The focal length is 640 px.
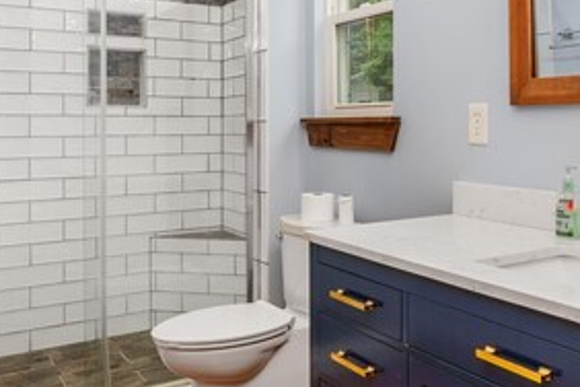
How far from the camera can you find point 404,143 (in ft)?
7.47

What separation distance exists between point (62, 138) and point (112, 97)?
14.0 inches

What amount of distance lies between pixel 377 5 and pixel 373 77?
0.93 ft

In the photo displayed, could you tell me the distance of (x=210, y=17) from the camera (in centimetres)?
322

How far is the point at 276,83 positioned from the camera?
282cm

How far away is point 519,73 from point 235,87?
1.64 metres

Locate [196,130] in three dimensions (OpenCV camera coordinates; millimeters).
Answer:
(-459, -326, 3302)

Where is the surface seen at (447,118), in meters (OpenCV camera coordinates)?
(0.52, -0.25, 2.06)

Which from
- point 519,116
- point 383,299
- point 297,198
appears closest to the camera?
point 383,299

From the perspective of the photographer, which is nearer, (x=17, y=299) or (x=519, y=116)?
(x=519, y=116)

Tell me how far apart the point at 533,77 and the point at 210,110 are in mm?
1920

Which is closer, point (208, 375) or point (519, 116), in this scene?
point (519, 116)

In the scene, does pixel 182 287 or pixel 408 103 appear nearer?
pixel 408 103

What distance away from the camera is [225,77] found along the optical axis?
3213mm

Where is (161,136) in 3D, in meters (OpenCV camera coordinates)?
(-0.61, -0.28, 3.20)

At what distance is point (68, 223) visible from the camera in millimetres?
3193

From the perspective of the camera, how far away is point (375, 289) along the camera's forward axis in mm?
1499

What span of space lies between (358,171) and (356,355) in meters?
1.08

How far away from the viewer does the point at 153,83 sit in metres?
3.11

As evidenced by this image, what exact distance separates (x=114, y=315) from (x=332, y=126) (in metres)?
1.29

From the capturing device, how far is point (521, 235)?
5.41 feet

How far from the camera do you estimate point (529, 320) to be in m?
1.10

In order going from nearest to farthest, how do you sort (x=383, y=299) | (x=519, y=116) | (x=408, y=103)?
(x=383, y=299)
(x=519, y=116)
(x=408, y=103)
